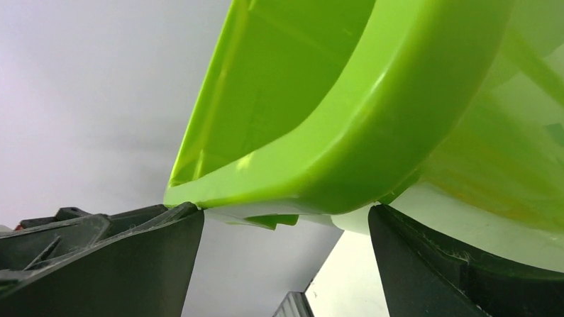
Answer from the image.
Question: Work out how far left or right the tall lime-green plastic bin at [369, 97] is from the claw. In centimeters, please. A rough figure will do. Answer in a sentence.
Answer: The sideways correction needed to align the end effector with the tall lime-green plastic bin at [369, 97] is 2cm to the right.

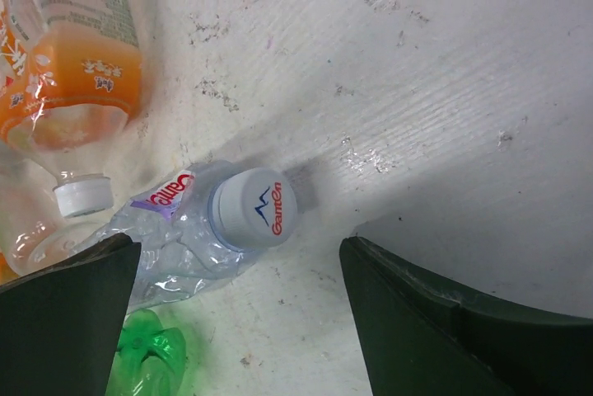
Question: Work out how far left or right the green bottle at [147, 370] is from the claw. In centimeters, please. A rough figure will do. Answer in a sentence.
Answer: The sideways correction needed to align the end effector with the green bottle at [147, 370] is 5cm to the left.

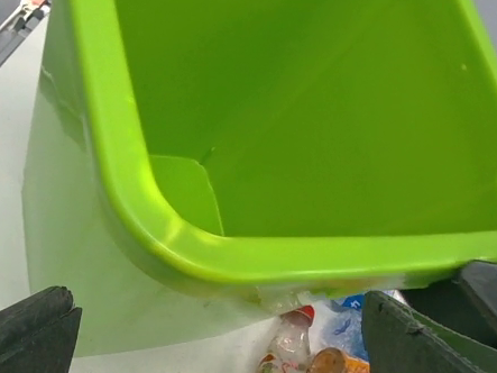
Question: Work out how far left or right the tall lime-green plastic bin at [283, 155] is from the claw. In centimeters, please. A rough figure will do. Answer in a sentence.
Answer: The sideways correction needed to align the end effector with the tall lime-green plastic bin at [283, 155] is 5cm to the right.

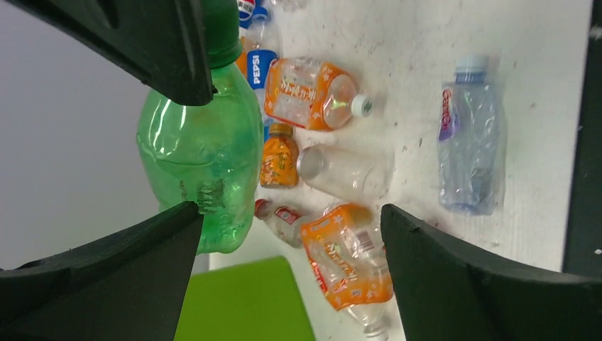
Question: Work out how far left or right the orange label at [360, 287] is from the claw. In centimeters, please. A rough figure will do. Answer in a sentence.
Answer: The sideways correction needed to align the end effector with the orange label at [360, 287] is 9cm to the right.

